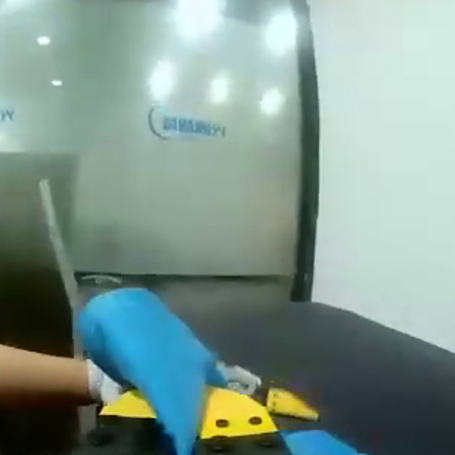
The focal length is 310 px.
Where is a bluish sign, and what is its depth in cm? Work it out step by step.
Pixel: (167, 126)
Edges: (148, 119), (209, 137)
Size in the image = sqrt((209 - 148)^2 + (137 - 119)^2) = 64 px
True size: about 19.6 cm
Depth = focal length * true size / size in the image = 310 * 19.6 / 64 = 94.9 cm
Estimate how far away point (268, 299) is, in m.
1.061
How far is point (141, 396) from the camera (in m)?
0.092
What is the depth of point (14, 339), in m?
0.850
